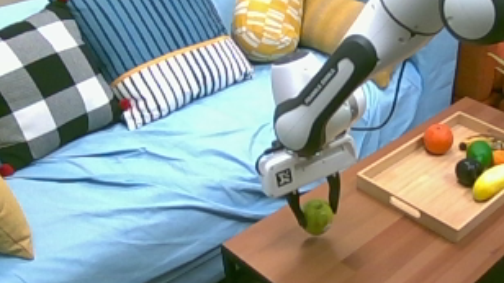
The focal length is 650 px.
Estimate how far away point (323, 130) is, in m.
1.04
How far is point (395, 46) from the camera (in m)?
0.95
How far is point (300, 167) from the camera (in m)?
1.24
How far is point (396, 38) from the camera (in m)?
0.94
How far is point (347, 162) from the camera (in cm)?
128.8
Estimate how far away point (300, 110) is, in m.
1.04
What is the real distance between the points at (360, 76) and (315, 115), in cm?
10.9
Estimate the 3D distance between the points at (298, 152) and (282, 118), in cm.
6.2
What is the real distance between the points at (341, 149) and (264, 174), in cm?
16.1
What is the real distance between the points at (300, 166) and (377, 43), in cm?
36.6
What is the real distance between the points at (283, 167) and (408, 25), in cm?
41.3
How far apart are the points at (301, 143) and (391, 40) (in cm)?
23.1
